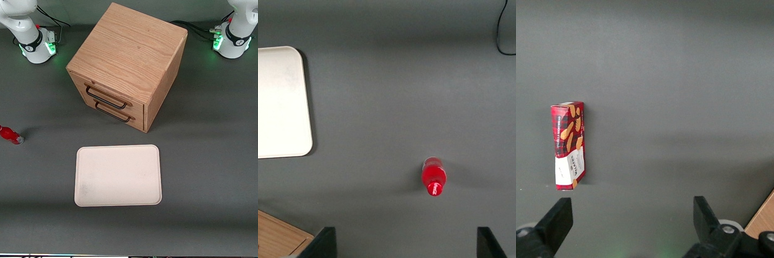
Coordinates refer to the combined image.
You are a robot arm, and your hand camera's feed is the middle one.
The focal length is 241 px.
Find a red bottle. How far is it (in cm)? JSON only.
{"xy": [434, 176], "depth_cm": 46.1}
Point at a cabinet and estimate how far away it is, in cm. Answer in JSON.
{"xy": [260, 246], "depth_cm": 53.0}
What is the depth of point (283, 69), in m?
0.585
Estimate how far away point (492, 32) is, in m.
0.563
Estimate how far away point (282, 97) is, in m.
0.596
